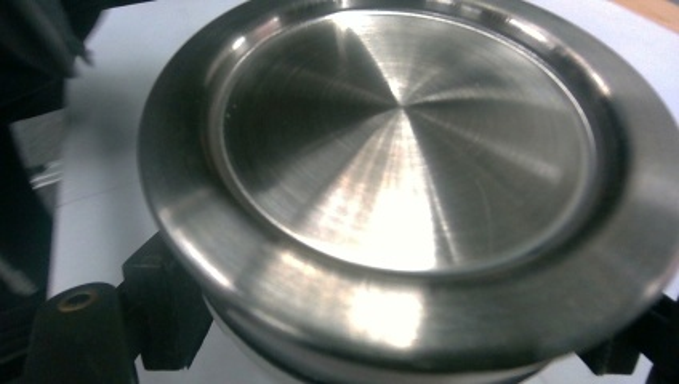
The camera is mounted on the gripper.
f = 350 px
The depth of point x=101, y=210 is 0.21 meters.
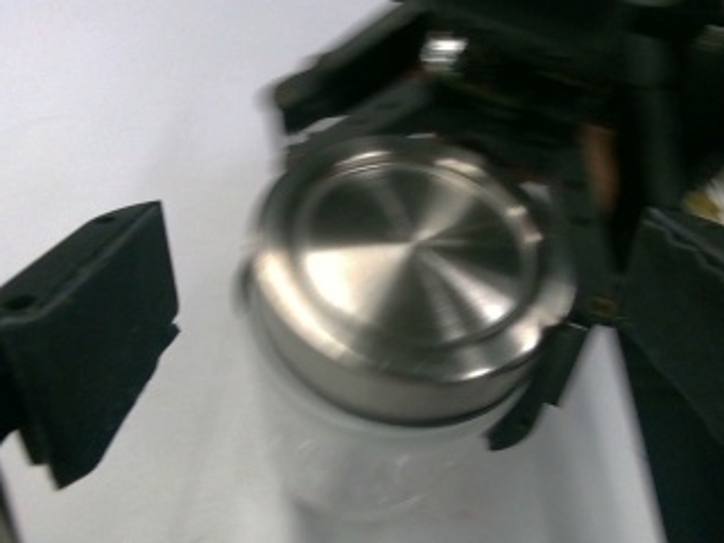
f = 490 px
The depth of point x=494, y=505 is 0.21 meters.
